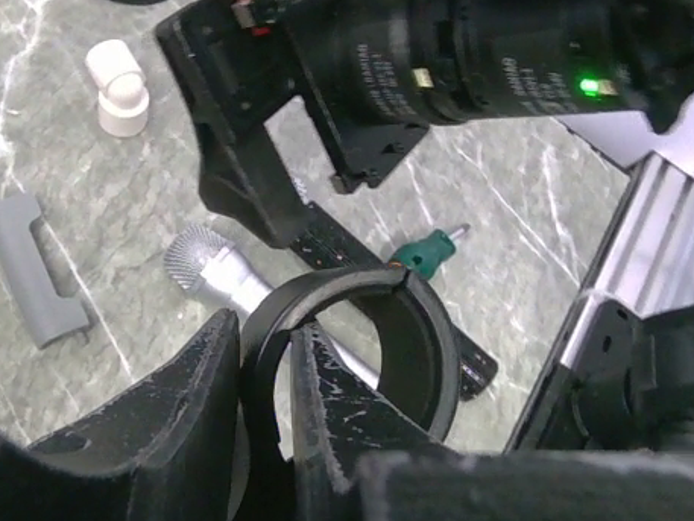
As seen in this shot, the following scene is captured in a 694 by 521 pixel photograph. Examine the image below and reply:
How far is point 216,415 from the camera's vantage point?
10.1cm

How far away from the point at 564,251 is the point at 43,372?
1.443ft

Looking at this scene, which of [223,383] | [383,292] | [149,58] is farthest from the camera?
[149,58]

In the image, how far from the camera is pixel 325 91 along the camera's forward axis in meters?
0.245

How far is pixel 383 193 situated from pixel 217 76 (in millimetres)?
336

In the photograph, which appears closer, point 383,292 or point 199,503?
point 199,503

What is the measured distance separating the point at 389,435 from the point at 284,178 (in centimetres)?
19.6

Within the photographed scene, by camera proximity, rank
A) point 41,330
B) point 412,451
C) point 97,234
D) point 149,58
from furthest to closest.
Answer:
point 149,58 → point 97,234 → point 41,330 → point 412,451

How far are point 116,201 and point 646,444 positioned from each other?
1.348 ft

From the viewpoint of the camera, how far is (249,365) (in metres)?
0.135

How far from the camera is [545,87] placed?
0.659 ft

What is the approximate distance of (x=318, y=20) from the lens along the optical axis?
0.237m

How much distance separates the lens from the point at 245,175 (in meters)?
0.252

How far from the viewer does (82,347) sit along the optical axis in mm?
427

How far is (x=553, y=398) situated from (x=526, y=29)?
0.393m

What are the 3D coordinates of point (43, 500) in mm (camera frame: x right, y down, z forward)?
(-19, 15, 40)

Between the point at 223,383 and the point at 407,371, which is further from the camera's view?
the point at 407,371

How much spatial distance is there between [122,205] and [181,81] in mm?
258

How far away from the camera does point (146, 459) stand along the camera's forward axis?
0.067 m

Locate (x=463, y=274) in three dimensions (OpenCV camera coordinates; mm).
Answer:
(96, 11, 554)

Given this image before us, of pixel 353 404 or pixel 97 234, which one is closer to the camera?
pixel 353 404

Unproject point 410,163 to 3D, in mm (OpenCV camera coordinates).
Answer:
(55, -85, 579)

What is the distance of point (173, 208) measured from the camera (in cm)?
48.8
